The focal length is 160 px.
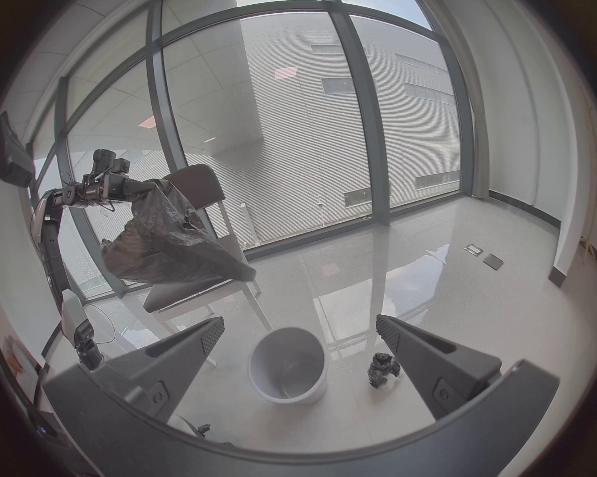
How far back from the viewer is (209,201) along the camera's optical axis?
678 millimetres

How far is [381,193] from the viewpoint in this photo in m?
1.23

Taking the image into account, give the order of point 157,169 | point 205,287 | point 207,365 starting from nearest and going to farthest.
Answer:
point 205,287 < point 207,365 < point 157,169

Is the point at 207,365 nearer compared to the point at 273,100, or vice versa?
the point at 207,365

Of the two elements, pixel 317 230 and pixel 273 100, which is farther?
pixel 317 230

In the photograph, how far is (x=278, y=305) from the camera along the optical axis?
85.6 centimetres

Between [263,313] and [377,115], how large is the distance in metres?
1.45

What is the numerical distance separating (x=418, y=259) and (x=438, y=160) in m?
1.32

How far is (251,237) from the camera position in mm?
1331

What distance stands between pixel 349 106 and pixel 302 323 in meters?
1.54

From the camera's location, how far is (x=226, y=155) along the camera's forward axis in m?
1.05

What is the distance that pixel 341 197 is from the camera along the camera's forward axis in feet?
4.36

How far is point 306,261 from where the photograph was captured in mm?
1153

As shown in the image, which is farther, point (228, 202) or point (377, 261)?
point (228, 202)

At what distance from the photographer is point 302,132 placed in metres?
1.07

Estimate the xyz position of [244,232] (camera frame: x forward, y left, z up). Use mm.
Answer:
(1303, 454, 51)

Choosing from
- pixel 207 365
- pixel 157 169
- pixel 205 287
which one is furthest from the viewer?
pixel 157 169

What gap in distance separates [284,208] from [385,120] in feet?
3.81

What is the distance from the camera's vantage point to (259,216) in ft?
4.17

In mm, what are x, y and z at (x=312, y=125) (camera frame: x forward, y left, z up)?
(1063, -108, 858)

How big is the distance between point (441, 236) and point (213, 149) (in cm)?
182.2

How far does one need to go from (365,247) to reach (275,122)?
3.707 ft

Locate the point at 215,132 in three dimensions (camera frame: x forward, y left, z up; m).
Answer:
(0.961, 0.601, 0.770)
